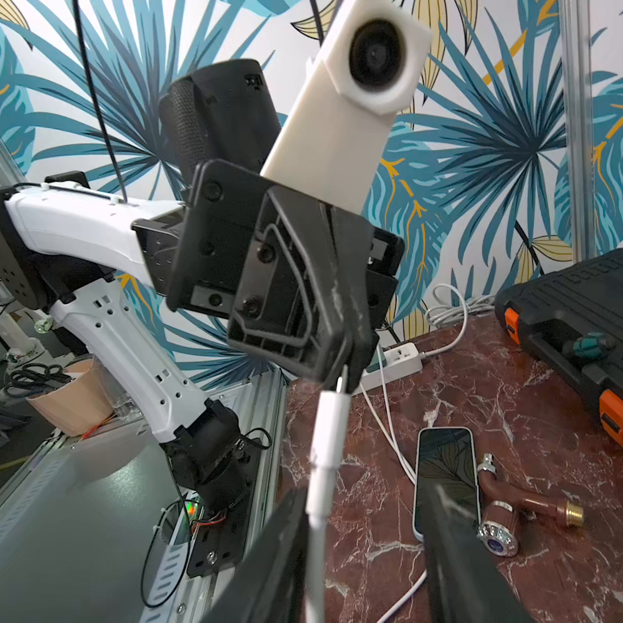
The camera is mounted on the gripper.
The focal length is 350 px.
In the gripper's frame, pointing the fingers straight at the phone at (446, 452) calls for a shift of 10.7 cm right and 28.1 cm down.
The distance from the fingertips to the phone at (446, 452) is 40.6 cm.
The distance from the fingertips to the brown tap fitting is 35.5 cm.
